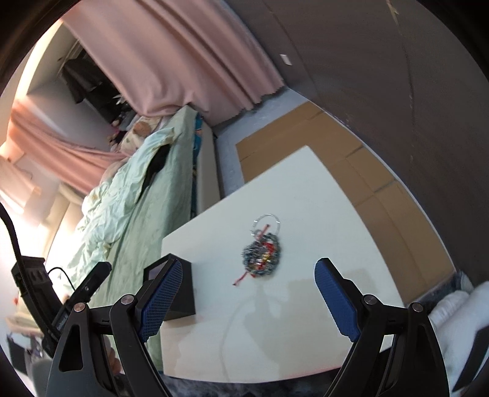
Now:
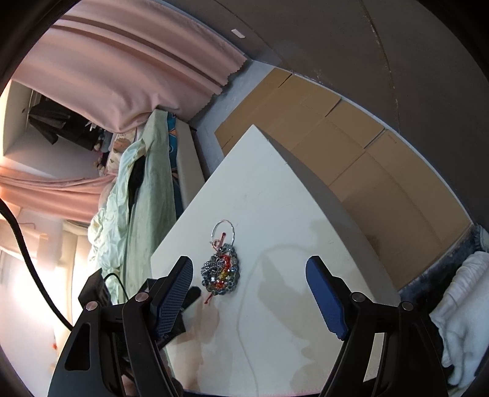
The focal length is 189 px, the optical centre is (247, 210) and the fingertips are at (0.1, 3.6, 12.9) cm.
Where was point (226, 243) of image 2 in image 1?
[271, 232]
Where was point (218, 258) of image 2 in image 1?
[260, 244]
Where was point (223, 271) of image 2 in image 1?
[266, 254]
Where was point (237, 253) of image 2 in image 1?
[280, 242]
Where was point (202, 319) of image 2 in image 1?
[222, 300]
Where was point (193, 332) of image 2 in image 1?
[205, 314]
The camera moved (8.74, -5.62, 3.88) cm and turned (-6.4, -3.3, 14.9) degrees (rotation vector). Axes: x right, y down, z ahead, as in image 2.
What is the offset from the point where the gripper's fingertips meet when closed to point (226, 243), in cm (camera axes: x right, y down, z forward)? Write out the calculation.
Same point in image 1: (271, 232)
Lens distortion: small
Corrected for the turn = (271, 232) rotated by (6.4, 3.3, -14.9) degrees = (284, 203)
Disparity in x = 284 - 226 = 58 px
Pixels from centre = 284 - 247 = 37 px
Depth = (focal length × move right - pixels from centre × move ahead) / disparity = (189 × 8.74 - 37 × 3.88) / 58 = (1651.86 - 143.56) / 58 = 1508.3 / 58 = 26.0 cm
Right of the camera = (x - centre x) × depth / focal length = (226 - 247) × 26.0 / 189 = -2.9 cm
Down from the camera = (y - centre y) × depth / focal length = (243 - 210) × 26.0 / 189 = 4.5 cm
Offset = (right, down, depth) - fingertips = (-2.9, 4.5, 26.0) - (0.1, 3.6, 12.9) = (-3.0, 0.9, 13.1) cm
Between the fingers? no
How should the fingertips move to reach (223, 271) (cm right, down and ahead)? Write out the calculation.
Same point in image 1: (266, 254)
Lens distortion: small
Corrected for the turn = (266, 254) rotated by (6.4, 3.3, -14.9) degrees = (284, 225)
Disparity in x = 284 - 223 = 61 px
Pixels from centre = 284 - 247 = 37 px
Depth = (focal length × move right - pixels from centre × move ahead) / disparity = (189 × 8.74 - 37 × 3.88) / 61 = (1651.86 - 143.56) / 61 = 1508.3 / 61 = 24.7 cm
Right of the camera ≈ -3.3 cm
Down from the camera ≈ 8.4 cm
Offset = (right, down, depth) - fingertips = (-3.3, 8.4, 24.7) - (0.1, 3.6, 12.9) = (-3.4, 4.8, 11.8) cm
Between the fingers? no
